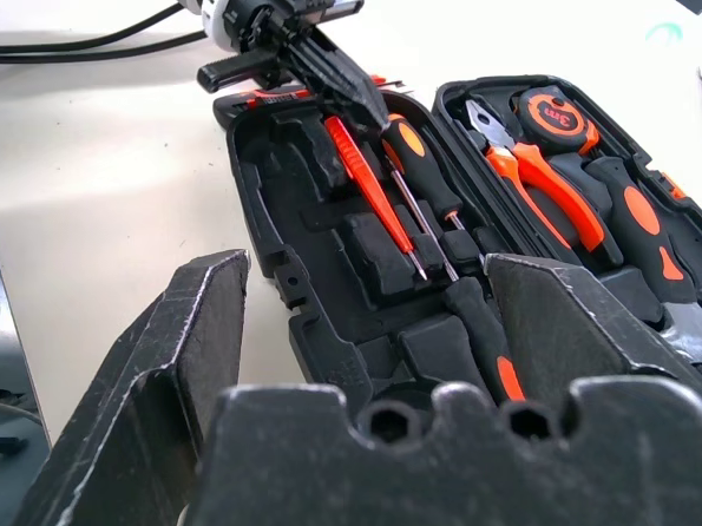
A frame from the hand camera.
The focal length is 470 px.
Distance of the slim orange tester screwdriver at x=361, y=172 from the lens (millimetres)? Answer: 265 millimeters
Find the depth of point x=632, y=222. [millimetres] Answer: 283 millimeters
depth of point x=636, y=258
[millimetres] Answer: 276 millimeters
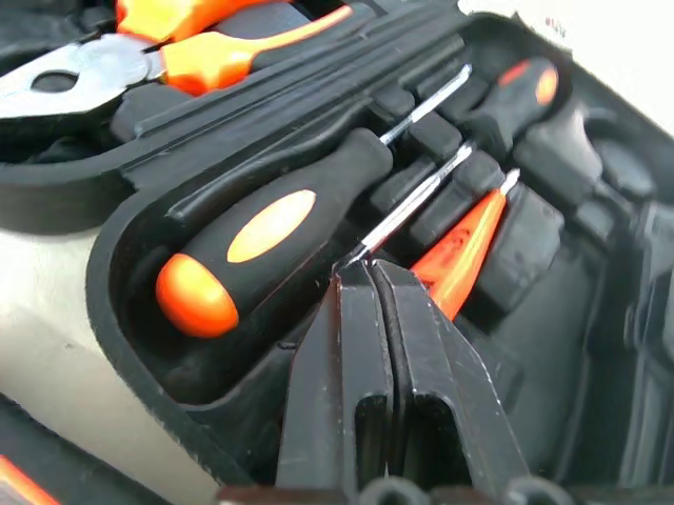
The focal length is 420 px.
Distance of the larger orange-and-black screwdriver at x=268, y=229 from the lens (millimetres)? Answer: 103 millimeters
Find the depth of point x=137, y=130. [millimetres] Answer: 102 millimeters
depth of the slim orange tester screwdriver at x=454, y=255
[millimetres] Answer: 122 millimeters
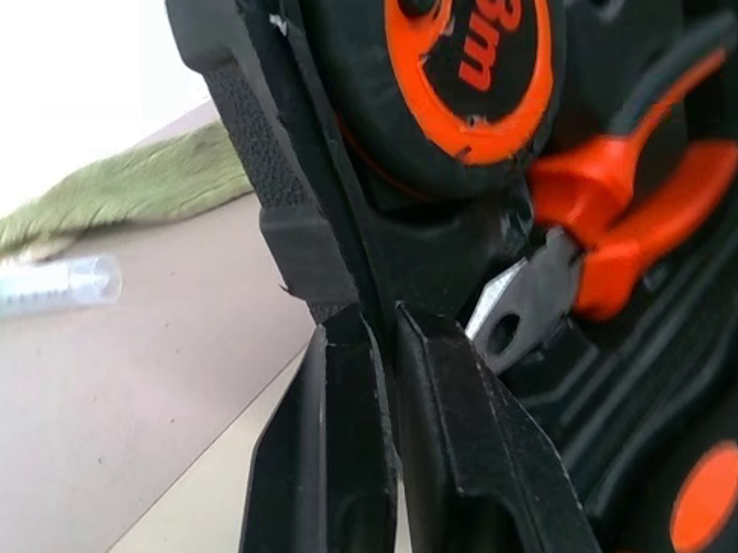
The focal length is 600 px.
Distance of the tape measure at x=452, y=35 from the lens (millimetres)? Answer: 96 millimeters
Find the depth of point x=208, y=47. [millimetres] Answer: 84 millimeters
depth of point x=669, y=541
[millimetres] Answer: 108 millimeters
